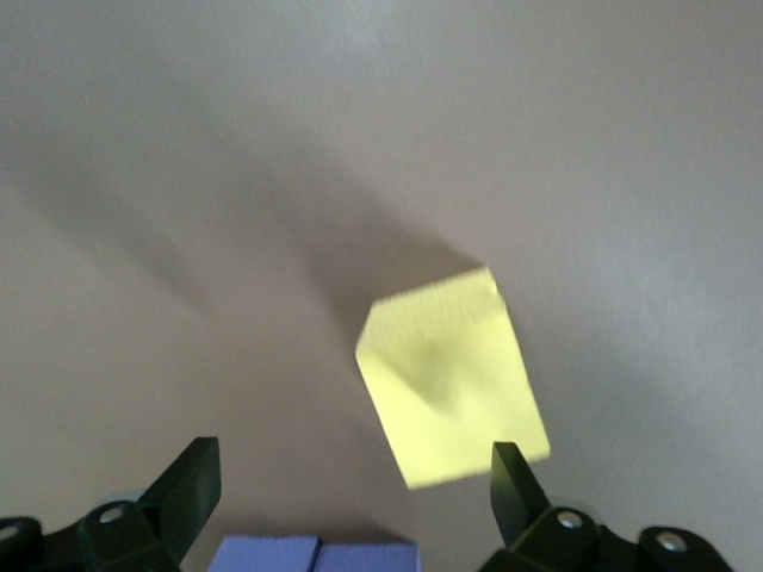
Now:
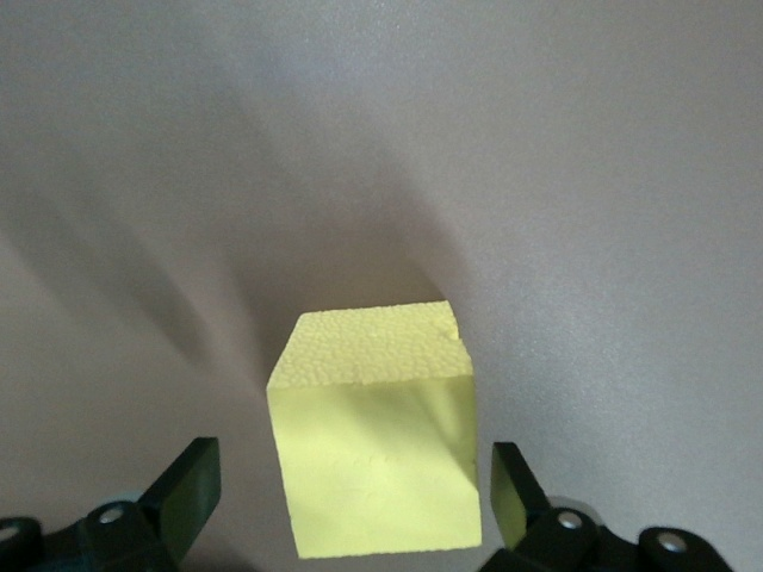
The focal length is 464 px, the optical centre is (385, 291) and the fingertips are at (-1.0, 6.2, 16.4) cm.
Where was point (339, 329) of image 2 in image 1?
[403, 309]
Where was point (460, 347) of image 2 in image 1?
[497, 300]
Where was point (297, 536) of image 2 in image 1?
[403, 468]
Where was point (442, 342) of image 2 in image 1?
[483, 300]
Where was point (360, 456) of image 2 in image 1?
[435, 394]
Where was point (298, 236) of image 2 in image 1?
[357, 243]
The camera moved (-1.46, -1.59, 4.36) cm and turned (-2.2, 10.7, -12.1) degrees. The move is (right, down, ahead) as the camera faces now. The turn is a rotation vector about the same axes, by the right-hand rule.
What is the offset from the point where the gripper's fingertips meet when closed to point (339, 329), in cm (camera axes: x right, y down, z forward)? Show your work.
Match in image 1: (403, 309)
Lens distortion: small
Without the rotation = (403, 309) rotated by (2.2, -10.7, 12.1) degrees = (314, 286)
Parallax in y = 286 - 329 = -43 px
Pixels from centre = 286 - 291 = -5 px
Depth = (focal length * move down - pixels from centre * move ahead) / parallax = (464 * (-1.59) - (-5) * 4.36) / (-43) = (-737.76 - (-21.8)) / (-43) = -715.96 / (-43) = 16.7 cm
Right of the camera = (x - centre x) * depth / focal length = (339 - 385) * 16.7 / 464 = -1.7 cm
Down from the camera = (y - centre y) * depth / focal length = (329 - 291) * 16.7 / 464 = 1.4 cm
Offset = (right, down, depth) - fingertips = (-1.7, 1.4, 16.7) - (-1.0, 6.2, 16.4) = (-0.7, -4.8, 0.3) cm
Would the fingertips close on that exact spot? no
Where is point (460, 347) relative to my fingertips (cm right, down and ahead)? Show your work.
Match in image 1: (497, 300)
Lens distortion: small
Without the rotation = (497, 300) rotated by (2.2, -10.7, 12.1) degrees = (406, 296)
Parallax in x = 406 - 460 = -54 px
Pixels from centre = 406 - 385 = 21 px
Depth = (focal length * move right - pixels from centre * move ahead) / parallax = (464 * (-1.46) - 21 * 4.36) / (-54) = (-677.44 - 91.56) / (-54) = -769 / (-54) = 14.2 cm
Right of the camera = (x - centre x) * depth / focal length = (460 - 385) * 14.2 / 464 = 2.3 cm
Down from the camera = (y - centre y) * depth / focal length = (347 - 291) * 14.2 / 464 = 1.7 cm
Offset = (right, down, depth) - fingertips = (2.3, 1.7, 14.2) - (-1.0, 6.2, 16.4) = (3.3, -4.5, -2.2) cm
Would the fingertips close on that exact spot? no
